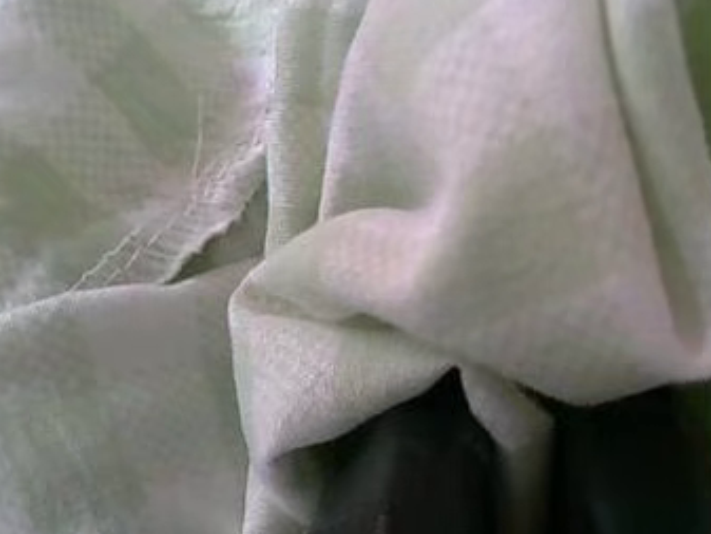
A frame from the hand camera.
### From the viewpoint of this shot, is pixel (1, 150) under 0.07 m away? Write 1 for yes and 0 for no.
0

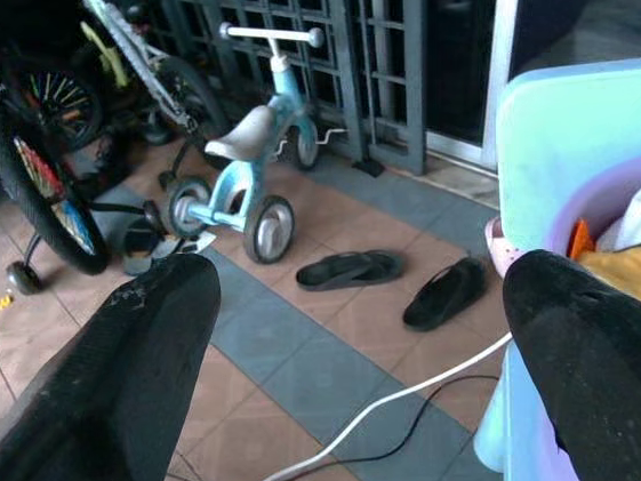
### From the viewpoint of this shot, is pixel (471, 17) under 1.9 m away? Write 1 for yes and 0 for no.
1

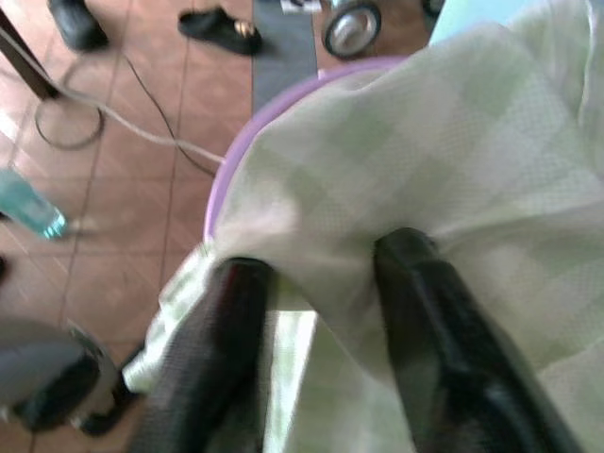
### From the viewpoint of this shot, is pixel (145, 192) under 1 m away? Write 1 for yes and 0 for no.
1

